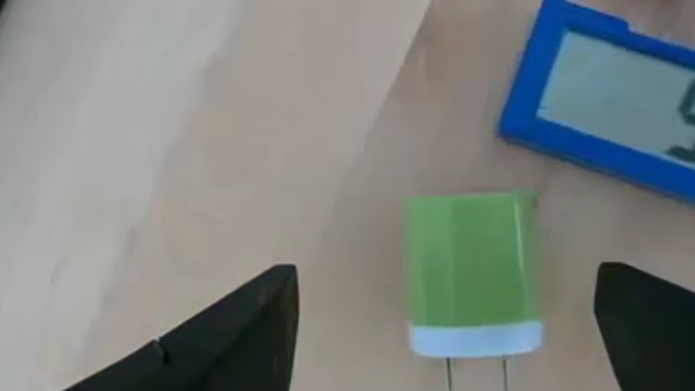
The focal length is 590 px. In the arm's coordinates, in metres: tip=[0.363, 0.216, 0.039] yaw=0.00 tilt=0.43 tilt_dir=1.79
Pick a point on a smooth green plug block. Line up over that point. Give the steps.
Smooth green plug block: pixel (472, 266)
Where the gripper would land: (446, 275)
Error right in the image ≈ 0.005 m
Error up in the image ≈ 0.002 m
Image right, in the arm's axes = (cos(yaw), sin(yaw)) = (cos(0.00), sin(0.00)) = (1.000, 0.000)
Image up, in the arm's axes = (-sin(yaw), cos(yaw)) = (0.000, 1.000)
Move = error right * image right + error up * image up = 0.005 * (1.000, 0.000) + 0.002 * (0.000, 1.000) = (0.005, 0.002) m
Goal = tip + move = (0.363, 0.216) + (0.005, 0.002) = (0.368, 0.218) m
Distance to move = sqrt(0.005^2 + 0.002^2) = 0.005 m
Already lined up (within 0.02 m)? 0.005 < 0.02, so yes
